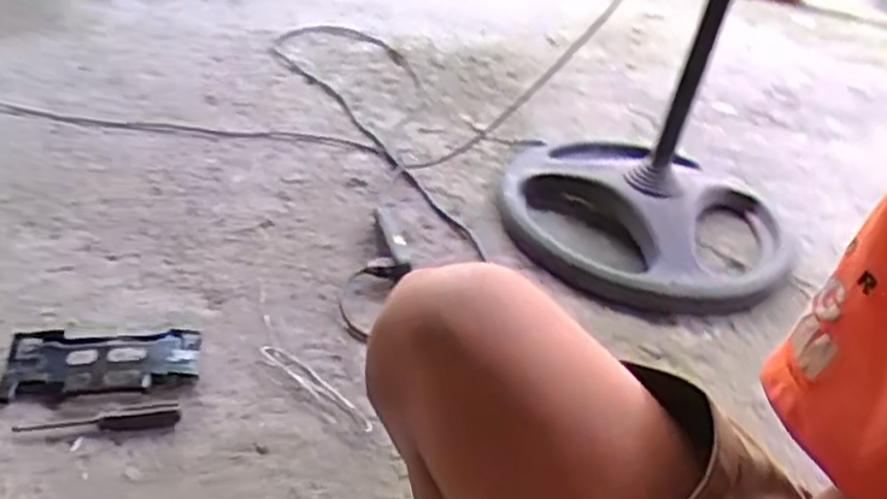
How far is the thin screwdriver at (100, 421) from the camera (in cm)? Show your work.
Opposite edges: (12, 431), (181, 414)
Real size parallel to the image plane: about 17.8 cm
Size in pixels = sqrt((181 - 12)^2 + (431 - 414)^2) = 170 px
Focal length: about 770 px
Distance from the camera = focal length * real size / size in pixels = 770 * 17.8 / 170 = 80.6 cm
